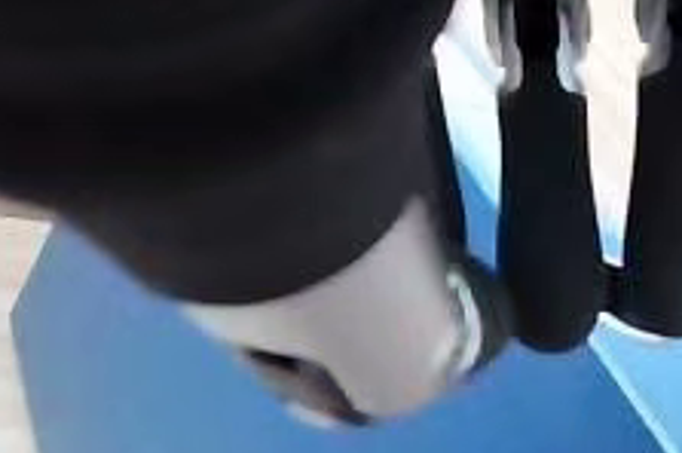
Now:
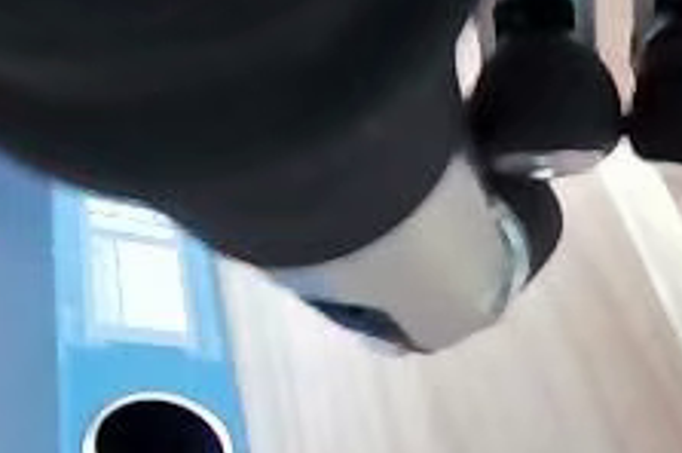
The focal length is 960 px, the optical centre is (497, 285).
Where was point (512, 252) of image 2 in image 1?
moved
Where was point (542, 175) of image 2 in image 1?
moved
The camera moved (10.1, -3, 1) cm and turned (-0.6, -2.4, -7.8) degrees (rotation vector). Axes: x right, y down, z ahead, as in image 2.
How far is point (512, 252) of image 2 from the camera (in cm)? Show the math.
Same point in image 1: it moved, so can't triangulate
Estimated depth ≈ 12.6 cm
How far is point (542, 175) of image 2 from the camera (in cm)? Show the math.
Same point in image 1: it moved, so can't triangulate
Estimated depth ≈ 13.6 cm
